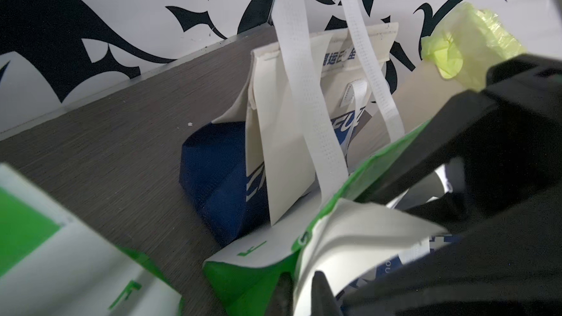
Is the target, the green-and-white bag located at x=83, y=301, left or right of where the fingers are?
left
